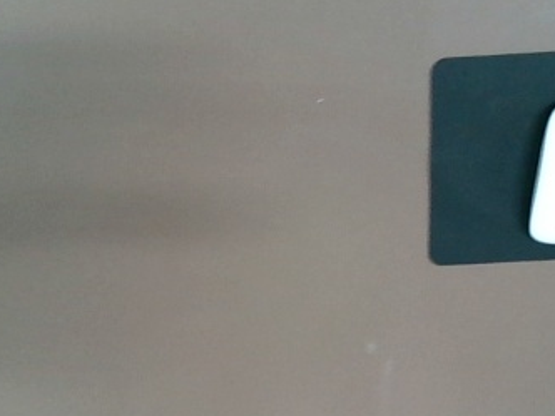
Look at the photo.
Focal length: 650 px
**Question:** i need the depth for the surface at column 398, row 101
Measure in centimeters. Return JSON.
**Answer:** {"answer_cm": 48.1}

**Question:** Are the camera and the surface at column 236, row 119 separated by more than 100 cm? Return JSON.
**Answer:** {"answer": false}

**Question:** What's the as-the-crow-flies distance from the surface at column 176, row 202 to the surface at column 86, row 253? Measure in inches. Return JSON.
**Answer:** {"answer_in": 3.5}

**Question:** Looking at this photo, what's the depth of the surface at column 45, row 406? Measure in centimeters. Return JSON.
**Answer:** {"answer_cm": 58.8}

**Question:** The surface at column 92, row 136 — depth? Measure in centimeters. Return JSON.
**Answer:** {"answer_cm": 50.2}

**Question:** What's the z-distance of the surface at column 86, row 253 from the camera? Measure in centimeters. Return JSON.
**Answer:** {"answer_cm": 53.4}

